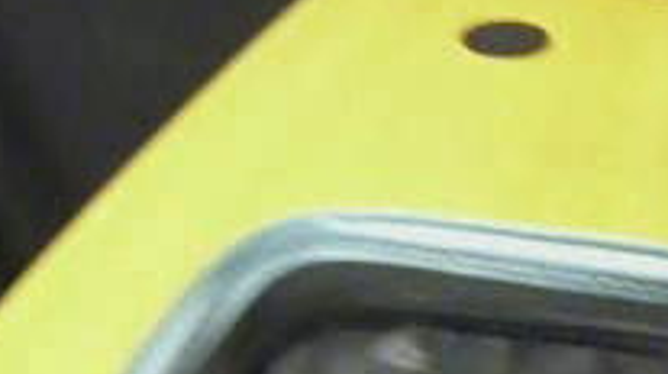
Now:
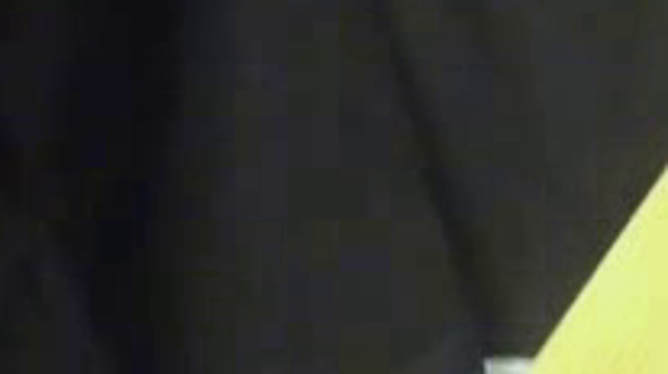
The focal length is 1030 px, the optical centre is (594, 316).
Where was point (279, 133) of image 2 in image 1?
out of view
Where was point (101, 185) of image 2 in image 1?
out of view
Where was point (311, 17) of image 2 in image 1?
out of view
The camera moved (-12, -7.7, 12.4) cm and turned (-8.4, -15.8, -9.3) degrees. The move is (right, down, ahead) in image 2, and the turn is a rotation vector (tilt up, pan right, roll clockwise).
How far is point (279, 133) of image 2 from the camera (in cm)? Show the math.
In image 1: out of view, so can't triangulate
Depth ≈ 64.7 cm
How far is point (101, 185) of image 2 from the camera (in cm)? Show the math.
In image 1: out of view, so can't triangulate
Depth ≈ 55.0 cm
